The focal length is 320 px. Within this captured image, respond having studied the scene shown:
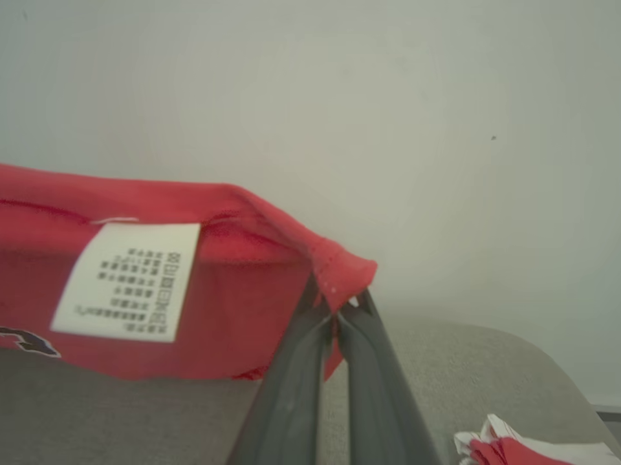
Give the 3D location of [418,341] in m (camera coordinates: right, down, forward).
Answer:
(0.119, 0.121, 0.330)

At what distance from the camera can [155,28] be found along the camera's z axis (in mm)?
387

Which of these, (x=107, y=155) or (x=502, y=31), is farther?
(x=107, y=155)

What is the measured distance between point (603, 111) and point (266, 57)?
41.0 centimetres

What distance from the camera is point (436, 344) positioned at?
0.33 meters

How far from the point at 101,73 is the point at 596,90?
59.3 centimetres

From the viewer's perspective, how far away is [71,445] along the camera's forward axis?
0.640 ft

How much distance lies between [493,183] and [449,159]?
7.1 cm

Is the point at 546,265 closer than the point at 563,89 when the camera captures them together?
No

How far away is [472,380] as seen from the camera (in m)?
0.28

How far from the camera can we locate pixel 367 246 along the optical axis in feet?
1.51

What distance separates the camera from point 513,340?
1.197 feet

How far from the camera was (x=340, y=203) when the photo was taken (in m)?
0.44

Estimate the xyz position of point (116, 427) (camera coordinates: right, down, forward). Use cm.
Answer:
(-12.9, 12.9, 20.9)

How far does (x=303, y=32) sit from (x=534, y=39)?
0.845 feet

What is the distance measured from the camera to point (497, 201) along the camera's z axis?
410mm

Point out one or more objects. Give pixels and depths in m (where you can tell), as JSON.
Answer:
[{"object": "pale wall", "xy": [385, 97], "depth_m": 0.383}, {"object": "white care label", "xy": [127, 280]}]
